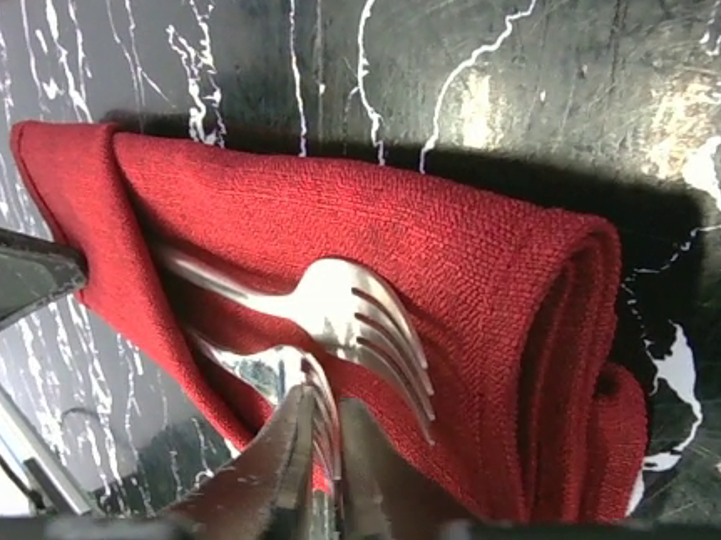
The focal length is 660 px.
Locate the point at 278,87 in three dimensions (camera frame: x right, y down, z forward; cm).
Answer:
(-2.2, -4.8, 17.6)

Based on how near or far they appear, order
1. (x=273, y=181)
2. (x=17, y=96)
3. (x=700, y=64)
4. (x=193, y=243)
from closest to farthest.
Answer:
(x=700, y=64)
(x=273, y=181)
(x=193, y=243)
(x=17, y=96)

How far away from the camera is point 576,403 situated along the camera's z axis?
0.375 ft

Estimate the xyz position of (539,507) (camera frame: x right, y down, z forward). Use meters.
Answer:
(0.034, 0.046, 0.123)

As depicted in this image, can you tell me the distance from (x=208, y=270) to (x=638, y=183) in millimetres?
118

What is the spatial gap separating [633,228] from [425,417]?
0.05m

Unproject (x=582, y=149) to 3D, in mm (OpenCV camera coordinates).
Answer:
(39, -21, 118)

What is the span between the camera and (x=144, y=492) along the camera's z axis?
0.37 m

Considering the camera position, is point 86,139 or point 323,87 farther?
point 86,139

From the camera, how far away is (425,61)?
5.45 inches

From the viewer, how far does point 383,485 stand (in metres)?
0.09

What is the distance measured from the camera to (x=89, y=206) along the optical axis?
0.22m

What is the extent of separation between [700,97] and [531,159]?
3.1 cm

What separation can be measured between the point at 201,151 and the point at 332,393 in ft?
0.25

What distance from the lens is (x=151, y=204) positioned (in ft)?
0.65

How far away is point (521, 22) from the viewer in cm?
12.1

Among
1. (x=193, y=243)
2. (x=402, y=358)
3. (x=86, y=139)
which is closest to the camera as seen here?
(x=402, y=358)

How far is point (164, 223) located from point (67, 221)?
79mm

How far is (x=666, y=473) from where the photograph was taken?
12.1cm

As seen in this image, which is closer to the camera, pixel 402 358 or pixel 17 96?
pixel 402 358

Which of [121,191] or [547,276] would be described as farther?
[121,191]

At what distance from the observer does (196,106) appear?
209 millimetres

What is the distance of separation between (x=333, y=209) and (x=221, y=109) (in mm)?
75
